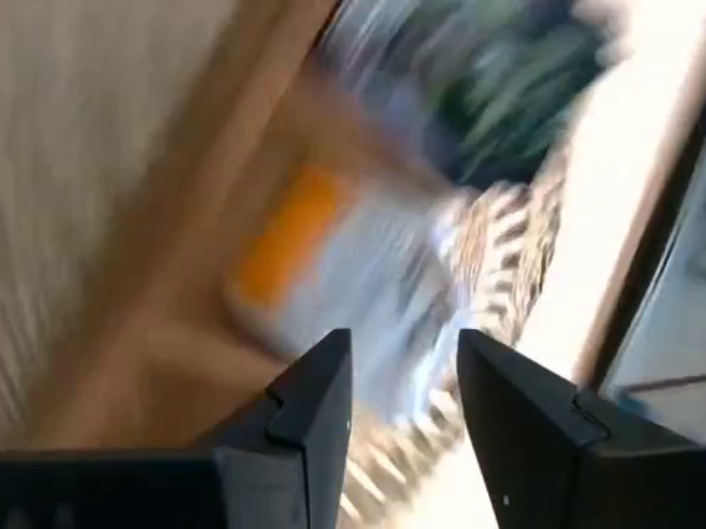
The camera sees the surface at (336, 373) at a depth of 3 inches.
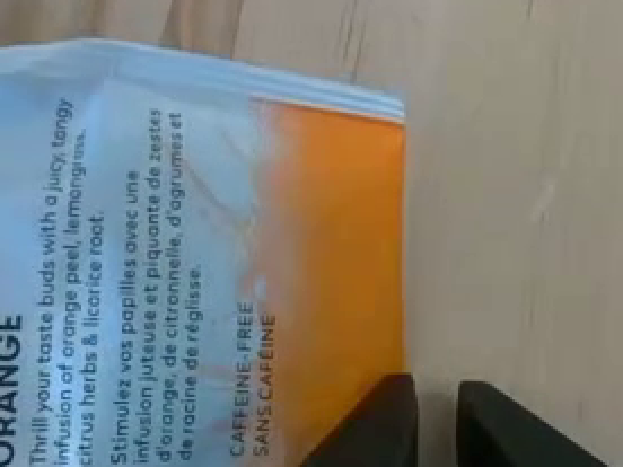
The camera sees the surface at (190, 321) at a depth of 4 inches.
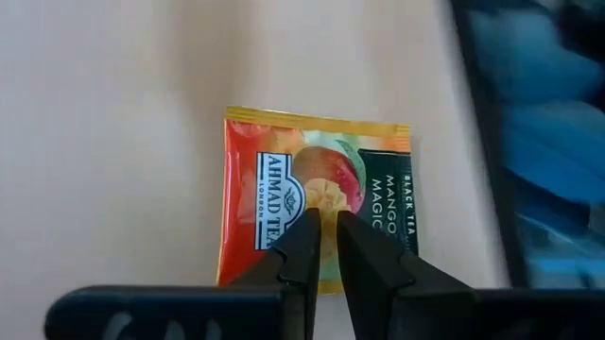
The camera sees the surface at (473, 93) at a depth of 5 inches.
